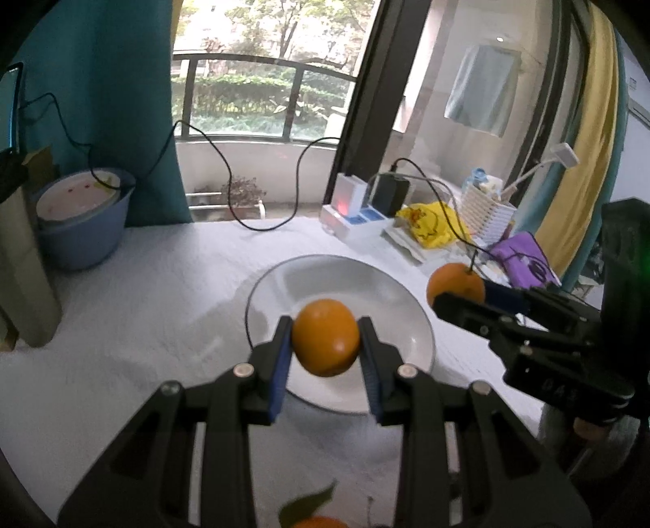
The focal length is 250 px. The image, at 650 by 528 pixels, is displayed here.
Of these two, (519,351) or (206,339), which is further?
(206,339)

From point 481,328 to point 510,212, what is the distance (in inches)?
17.51

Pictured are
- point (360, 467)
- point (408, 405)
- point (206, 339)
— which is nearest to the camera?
point (408, 405)

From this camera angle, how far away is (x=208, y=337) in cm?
19.4

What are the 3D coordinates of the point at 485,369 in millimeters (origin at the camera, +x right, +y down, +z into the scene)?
(192, 127, 227)

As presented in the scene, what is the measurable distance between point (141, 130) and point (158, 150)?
3.4 cm

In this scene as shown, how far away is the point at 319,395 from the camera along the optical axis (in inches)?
6.76

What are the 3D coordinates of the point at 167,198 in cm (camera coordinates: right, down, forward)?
(-19.9, -8.1, 26.6)

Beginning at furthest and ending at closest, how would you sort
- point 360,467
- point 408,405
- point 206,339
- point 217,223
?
1. point 217,223
2. point 206,339
3. point 360,467
4. point 408,405

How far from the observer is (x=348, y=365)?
100 mm

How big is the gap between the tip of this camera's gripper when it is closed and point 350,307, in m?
0.13

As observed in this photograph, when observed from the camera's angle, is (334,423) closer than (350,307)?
Yes

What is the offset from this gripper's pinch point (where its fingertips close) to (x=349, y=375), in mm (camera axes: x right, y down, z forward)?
(23, 63, 66)

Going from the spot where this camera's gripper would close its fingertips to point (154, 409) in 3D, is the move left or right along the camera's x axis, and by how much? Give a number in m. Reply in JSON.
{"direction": "left", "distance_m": 0.051}

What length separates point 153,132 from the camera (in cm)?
19.8

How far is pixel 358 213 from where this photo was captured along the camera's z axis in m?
0.38

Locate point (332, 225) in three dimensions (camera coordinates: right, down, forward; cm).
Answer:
(1.4, -5.5, 37.5)

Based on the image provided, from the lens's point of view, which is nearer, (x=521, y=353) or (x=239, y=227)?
(x=521, y=353)

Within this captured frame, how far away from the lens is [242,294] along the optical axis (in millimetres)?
244

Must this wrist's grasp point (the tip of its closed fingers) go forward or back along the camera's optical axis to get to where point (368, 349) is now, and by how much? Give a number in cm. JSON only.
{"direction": "back", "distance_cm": 3.8}

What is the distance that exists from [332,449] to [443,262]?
0.34 meters

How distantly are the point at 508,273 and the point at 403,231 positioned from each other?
220 millimetres

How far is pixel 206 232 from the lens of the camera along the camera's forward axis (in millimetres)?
307

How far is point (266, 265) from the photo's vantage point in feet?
0.95

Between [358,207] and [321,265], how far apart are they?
0.14 meters

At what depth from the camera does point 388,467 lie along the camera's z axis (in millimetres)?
138

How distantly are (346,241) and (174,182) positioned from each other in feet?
0.83
